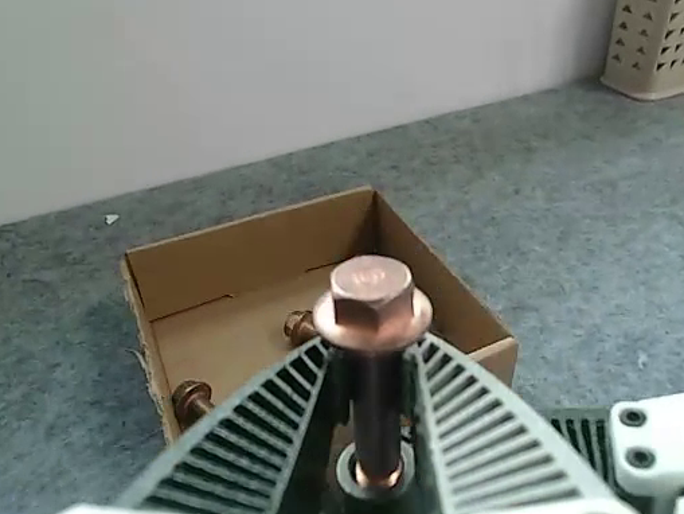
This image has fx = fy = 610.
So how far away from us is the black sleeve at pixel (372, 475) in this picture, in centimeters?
Looks like 13.1 cm.
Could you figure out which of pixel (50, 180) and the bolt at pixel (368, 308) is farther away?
Looks like pixel (50, 180).
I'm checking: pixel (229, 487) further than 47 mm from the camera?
yes
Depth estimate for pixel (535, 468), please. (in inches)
It's about 3.4 in away.
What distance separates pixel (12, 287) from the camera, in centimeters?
The depth is 39.6 cm.
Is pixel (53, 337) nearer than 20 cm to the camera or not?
no
